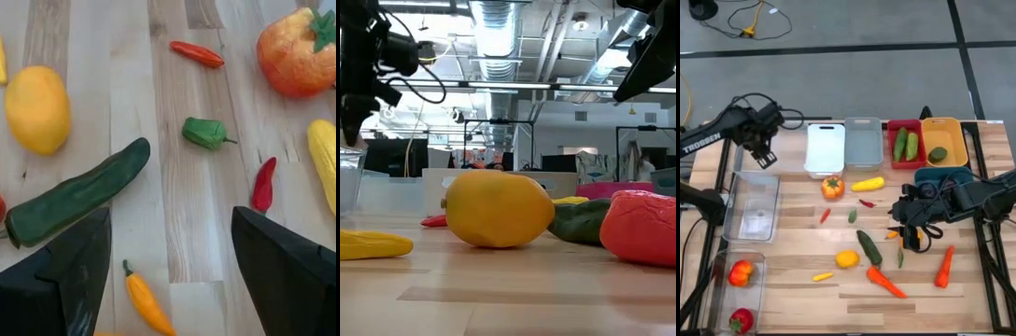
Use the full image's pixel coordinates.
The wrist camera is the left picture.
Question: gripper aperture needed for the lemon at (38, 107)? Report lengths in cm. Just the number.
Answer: 5.1

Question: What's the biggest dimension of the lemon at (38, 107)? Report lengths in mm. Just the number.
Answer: 73

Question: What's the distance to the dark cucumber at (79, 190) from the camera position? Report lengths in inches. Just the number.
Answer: 9.2

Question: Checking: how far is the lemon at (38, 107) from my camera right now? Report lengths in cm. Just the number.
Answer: 23.6

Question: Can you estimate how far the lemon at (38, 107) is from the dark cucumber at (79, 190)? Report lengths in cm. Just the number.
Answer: 7.2

